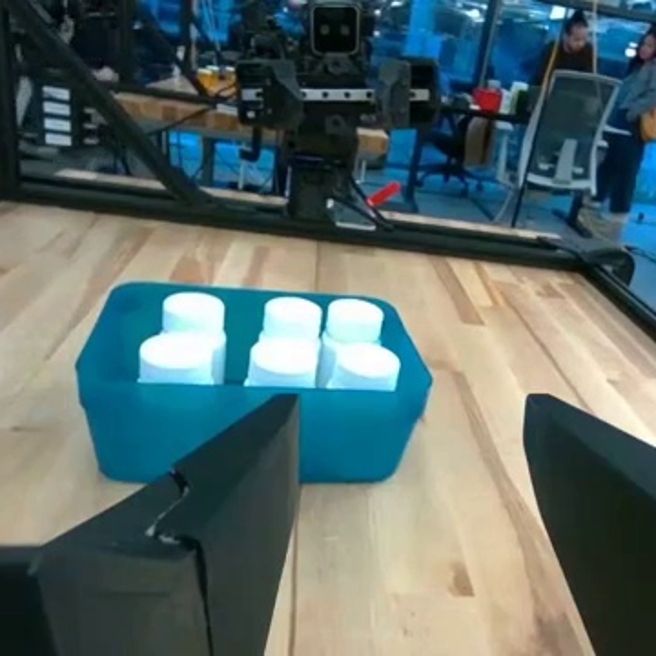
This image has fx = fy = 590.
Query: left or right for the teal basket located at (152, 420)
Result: Left
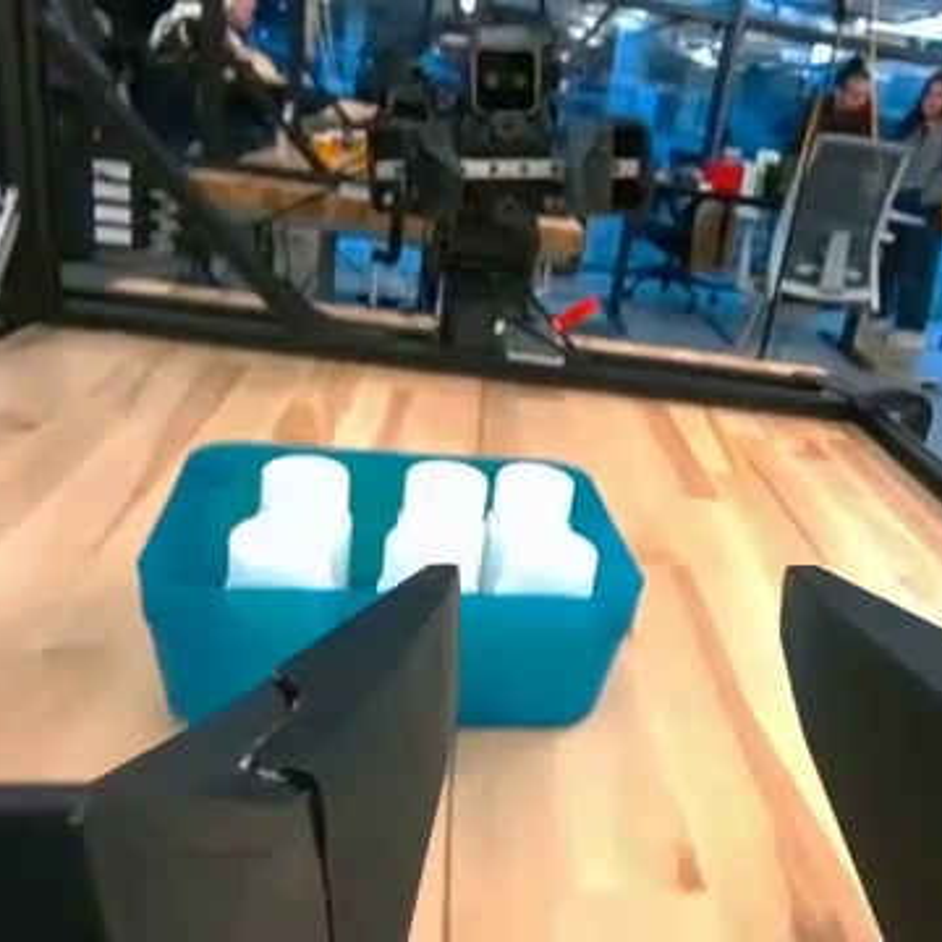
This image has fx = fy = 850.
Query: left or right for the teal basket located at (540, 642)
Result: Left
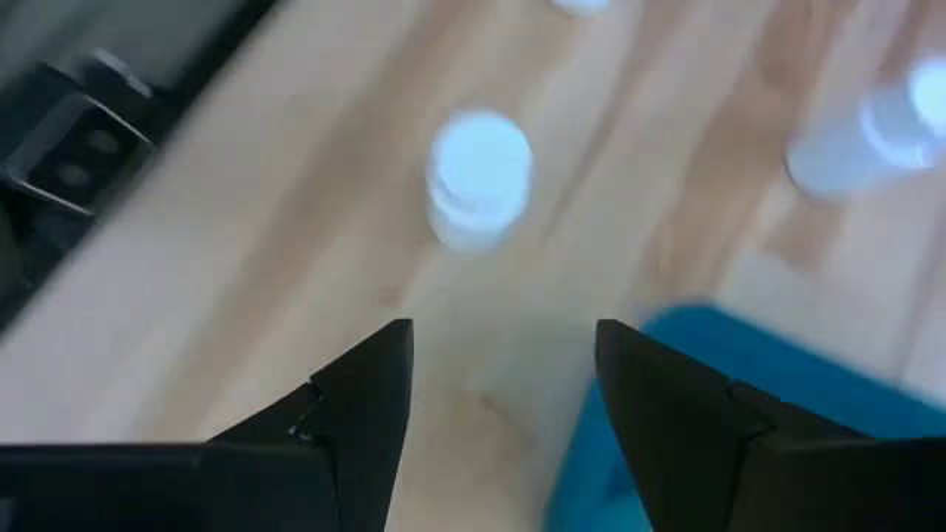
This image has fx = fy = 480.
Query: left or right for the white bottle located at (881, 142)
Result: Right
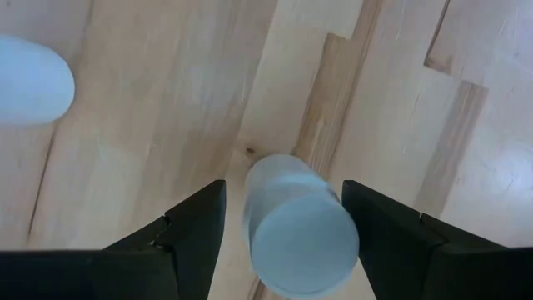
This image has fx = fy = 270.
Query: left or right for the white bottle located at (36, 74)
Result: Left
